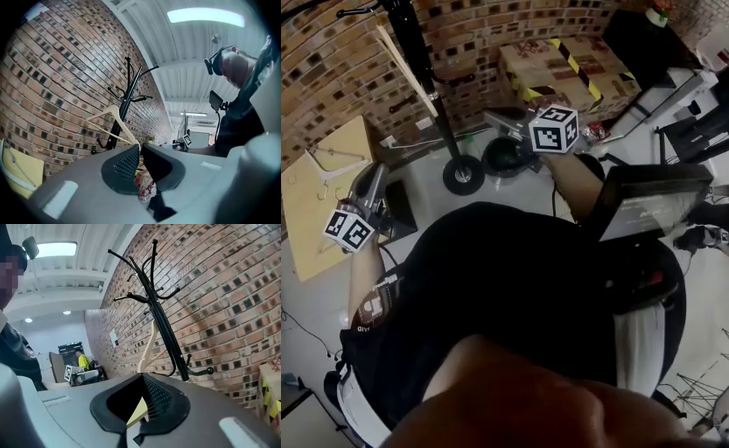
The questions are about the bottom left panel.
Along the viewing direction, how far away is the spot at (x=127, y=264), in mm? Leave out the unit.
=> 811
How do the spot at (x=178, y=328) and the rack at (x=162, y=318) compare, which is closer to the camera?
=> rack at (x=162, y=318)
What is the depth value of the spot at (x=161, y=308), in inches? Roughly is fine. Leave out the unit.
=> 12
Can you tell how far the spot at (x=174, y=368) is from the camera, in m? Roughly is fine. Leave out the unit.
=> 0.31
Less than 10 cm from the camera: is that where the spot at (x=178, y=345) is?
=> No
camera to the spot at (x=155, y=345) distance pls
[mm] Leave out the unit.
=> 738
